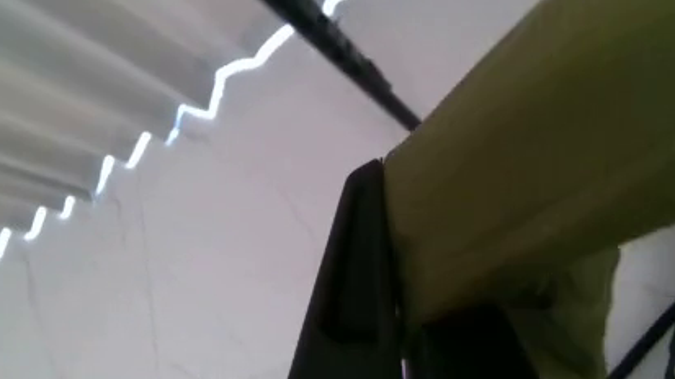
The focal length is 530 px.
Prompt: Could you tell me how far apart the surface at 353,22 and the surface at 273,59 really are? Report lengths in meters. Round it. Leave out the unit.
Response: 0.25

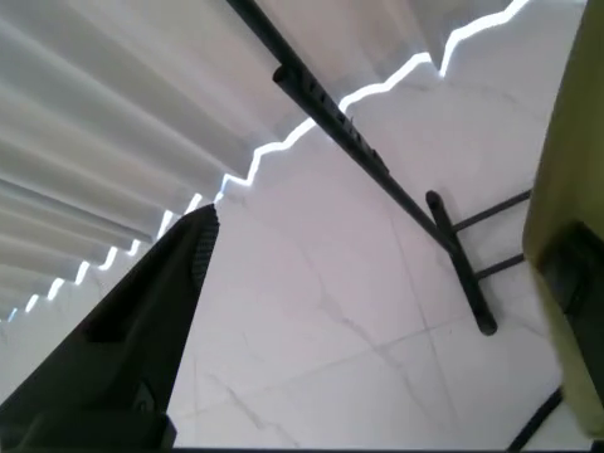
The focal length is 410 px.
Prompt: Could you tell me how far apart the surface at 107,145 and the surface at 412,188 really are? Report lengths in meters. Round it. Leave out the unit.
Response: 0.97

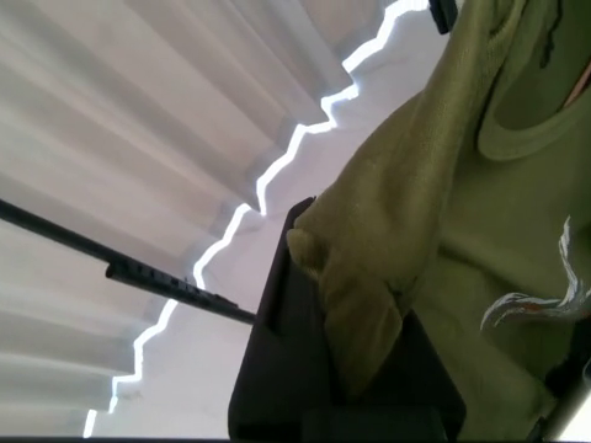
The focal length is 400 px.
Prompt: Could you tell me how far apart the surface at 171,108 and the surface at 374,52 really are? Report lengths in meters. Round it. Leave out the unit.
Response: 0.83

